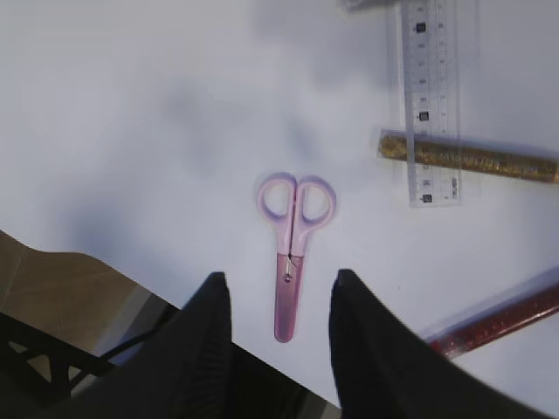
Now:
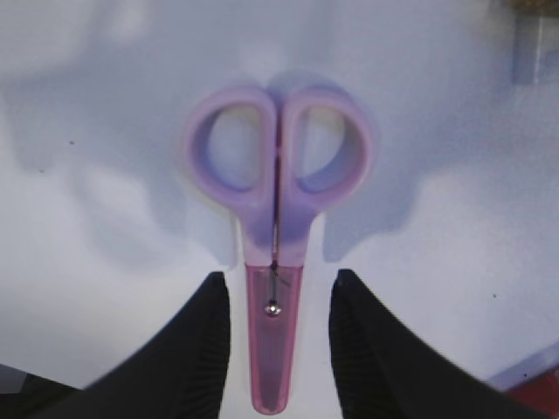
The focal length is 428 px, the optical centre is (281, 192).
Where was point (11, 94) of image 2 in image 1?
[195, 172]
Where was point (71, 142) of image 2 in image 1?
[213, 192]
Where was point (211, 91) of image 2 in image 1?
[270, 176]
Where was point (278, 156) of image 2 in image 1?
[294, 205]
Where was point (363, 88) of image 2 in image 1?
[330, 180]
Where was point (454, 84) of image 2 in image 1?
[367, 181]
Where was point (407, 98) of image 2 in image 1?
[348, 185]
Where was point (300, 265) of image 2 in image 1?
[302, 256]
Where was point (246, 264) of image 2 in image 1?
[278, 252]
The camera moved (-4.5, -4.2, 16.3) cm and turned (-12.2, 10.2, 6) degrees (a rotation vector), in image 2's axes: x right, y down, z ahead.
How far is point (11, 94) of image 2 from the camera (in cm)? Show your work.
In image 1: (195, 172)
Lens distortion: small
With the camera's turn undone = (195, 172) rotated by (12.2, -10.2, -6) degrees = (101, 89)
Shift in x = 101 - 11 = 90 px
Pixels from centre = 101 - 281 = -180 px
Depth = (focal length × move right - pixels from centre × move ahead) / shift = (428 × (-4.5) - (-180) × 16.3) / 90 = (-1926 - (-2934)) / 90 = 1008 / 90 = 11.2 cm
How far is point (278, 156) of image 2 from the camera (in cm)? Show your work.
In image 1: (294, 205)
Lens distortion: small
With the camera's turn undone = (294, 205) rotated by (12.2, -10.2, -6) degrees = (213, 115)
Shift in x = 213 - 278 = -65 px
Pixels from centre = 213 - 281 = -68 px
Depth = (focal length × move right - pixels from centre × move ahead) / shift = (428 × (-4.5) - (-68) × 16.3) / (-65) = (-1926 - (-1108.4)) / (-65) = -817.6 / (-65) = 12.6 cm
